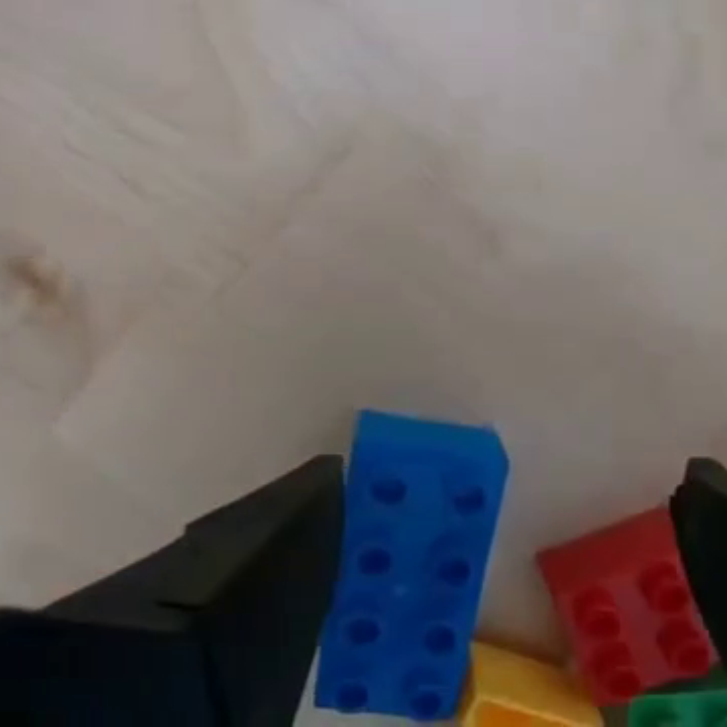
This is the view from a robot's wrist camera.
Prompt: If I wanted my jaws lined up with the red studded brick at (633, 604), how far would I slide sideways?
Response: That's 3.0 centimetres right.

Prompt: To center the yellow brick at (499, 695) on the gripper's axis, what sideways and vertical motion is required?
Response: It's 0.1 centimetres right and 6.4 centimetres down.

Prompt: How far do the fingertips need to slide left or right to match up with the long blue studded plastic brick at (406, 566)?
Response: Maybe 2.0 centimetres left.

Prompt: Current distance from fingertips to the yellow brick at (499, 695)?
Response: 6.5 centimetres.

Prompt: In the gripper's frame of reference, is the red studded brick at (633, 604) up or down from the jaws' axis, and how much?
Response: That's 4.3 centimetres down, gripper frame.

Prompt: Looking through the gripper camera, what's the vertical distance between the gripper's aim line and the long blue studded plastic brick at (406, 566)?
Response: Looks like 3.0 centimetres down.

